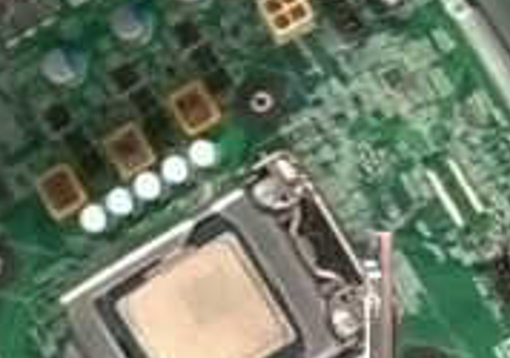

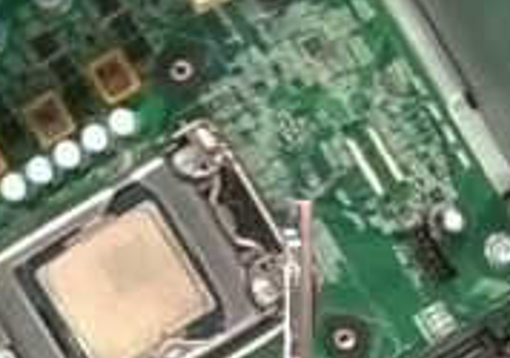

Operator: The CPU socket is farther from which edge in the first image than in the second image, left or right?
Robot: left
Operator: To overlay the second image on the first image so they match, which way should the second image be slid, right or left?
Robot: right
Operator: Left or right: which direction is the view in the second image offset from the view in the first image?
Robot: right
